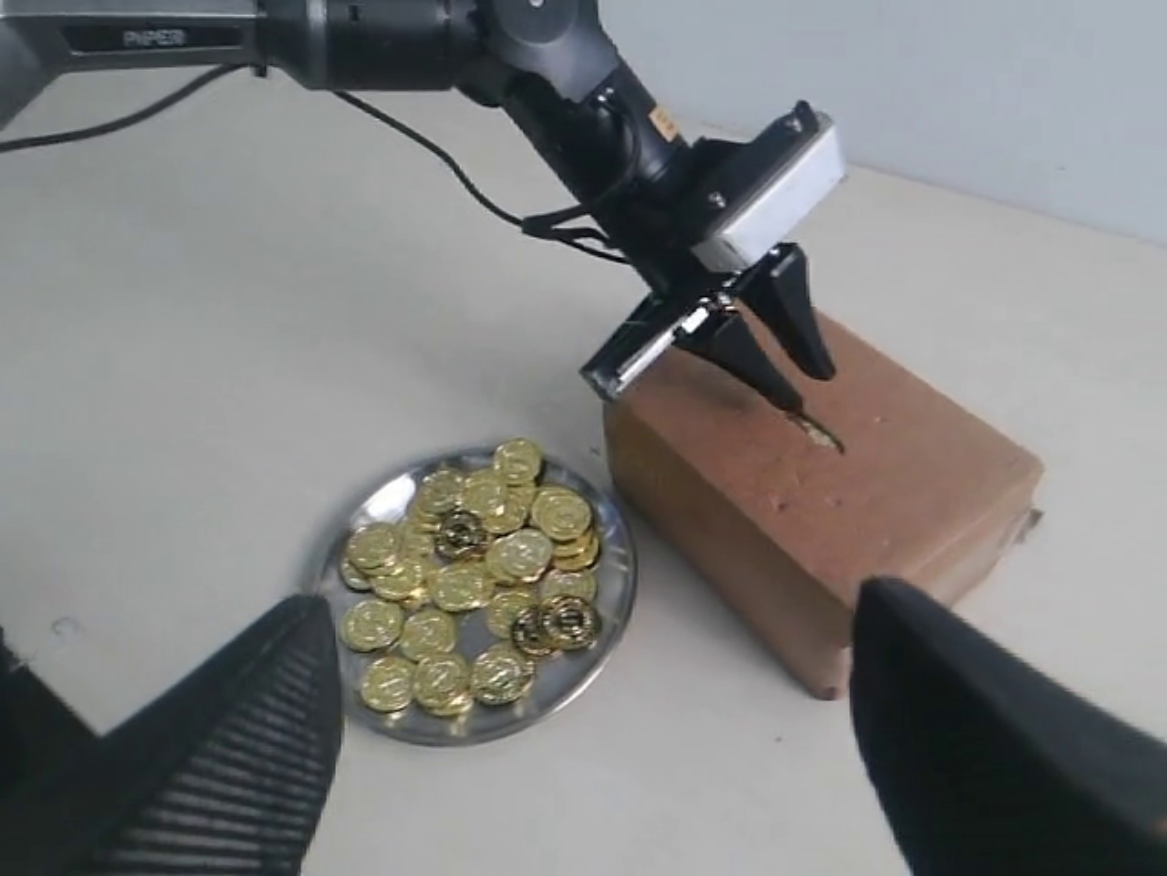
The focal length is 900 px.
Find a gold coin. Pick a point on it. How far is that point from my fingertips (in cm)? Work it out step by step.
Where the fingertips would meet: pixel (592, 655), depth ~ 12.0 cm
Gold coin: pixel (371, 628), depth ~ 54.6 cm
Ahead = object depth - fingertip depth = 54.6 - 12.0 = 42.6 cm
Right of the fingertips ~ -12.8 cm
Down from the fingertips ~ 10.3 cm
Total distance = sqrt(ahead**2 + right**2 + down**2) = sqrt(42.6**2 + (-12.8)**2 + 10.3**2) = 45.7 cm
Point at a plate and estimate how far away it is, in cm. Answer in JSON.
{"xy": [566, 676], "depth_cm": 51.6}
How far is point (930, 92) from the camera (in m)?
0.71
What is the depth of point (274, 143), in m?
0.94
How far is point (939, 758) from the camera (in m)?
0.09
